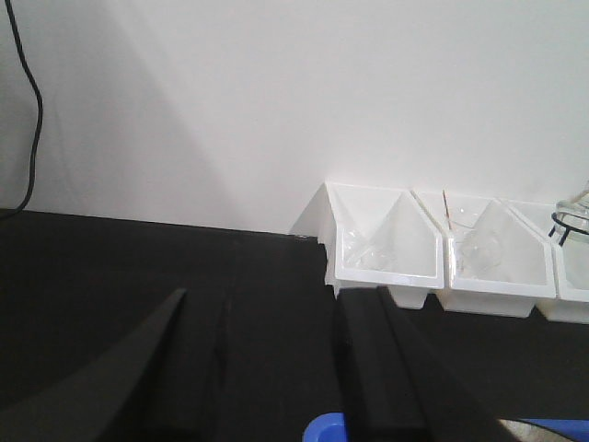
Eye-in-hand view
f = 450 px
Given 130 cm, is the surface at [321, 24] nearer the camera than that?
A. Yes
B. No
A. Yes
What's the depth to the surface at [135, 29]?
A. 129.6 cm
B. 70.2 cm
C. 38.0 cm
B. 70.2 cm
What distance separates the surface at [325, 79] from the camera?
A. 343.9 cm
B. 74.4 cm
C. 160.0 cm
B. 74.4 cm
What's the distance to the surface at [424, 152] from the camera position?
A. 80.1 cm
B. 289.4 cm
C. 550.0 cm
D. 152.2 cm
A. 80.1 cm
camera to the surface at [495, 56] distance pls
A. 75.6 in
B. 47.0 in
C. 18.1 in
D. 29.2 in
D. 29.2 in
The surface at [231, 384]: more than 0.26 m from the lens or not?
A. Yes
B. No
A. Yes
